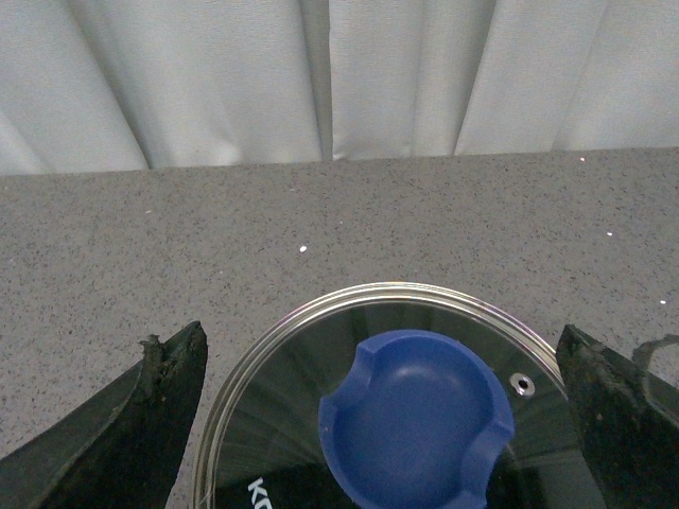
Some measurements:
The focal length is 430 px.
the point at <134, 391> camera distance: 7.4 cm
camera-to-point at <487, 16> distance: 33.2 cm
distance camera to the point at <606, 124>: 40.6 cm
